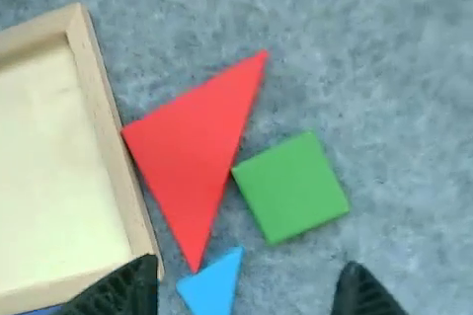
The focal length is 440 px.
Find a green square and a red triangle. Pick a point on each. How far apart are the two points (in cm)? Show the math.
Green square: at (290, 188), depth ~ 17.6 cm
Red triangle: at (196, 154), depth ~ 18.2 cm
Offset across the image ~ 4.0 cm
Depth offset = 18.2 - 17.6 = 0.6 cm
Total distance = sqrt(offset across the image**2 + depth offset**2) = sqrt(4.0**2 + 0.6**2) = 4.0 cm
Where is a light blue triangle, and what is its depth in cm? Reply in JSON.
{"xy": [214, 292], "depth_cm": 18.8}
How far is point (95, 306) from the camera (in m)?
0.10
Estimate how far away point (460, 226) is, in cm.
17.4
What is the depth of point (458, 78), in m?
0.17
